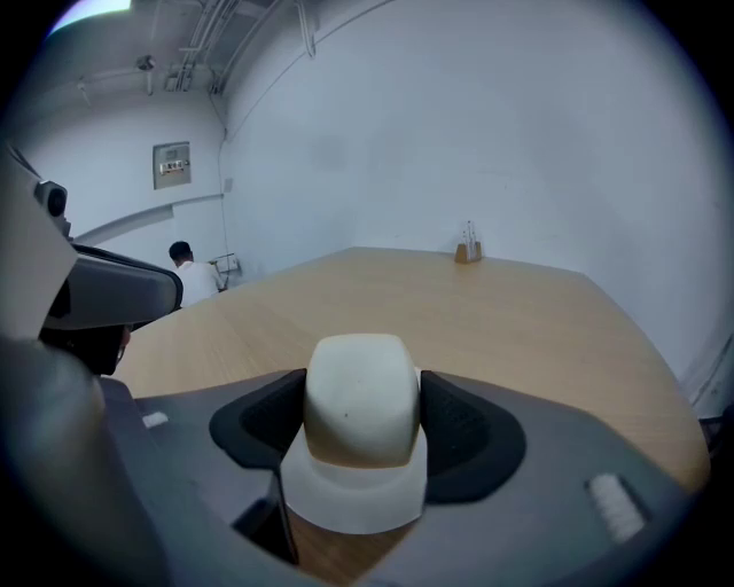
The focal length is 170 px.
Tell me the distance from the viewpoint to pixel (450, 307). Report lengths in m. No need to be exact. Around 0.30 m
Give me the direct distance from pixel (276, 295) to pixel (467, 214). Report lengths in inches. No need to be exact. Around 25 in
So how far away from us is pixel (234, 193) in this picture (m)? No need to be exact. Around 1.44 m
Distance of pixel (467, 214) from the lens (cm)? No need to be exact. Around 51 cm
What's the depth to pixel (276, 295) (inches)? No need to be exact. Around 16 in
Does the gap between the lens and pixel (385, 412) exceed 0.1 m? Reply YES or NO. NO
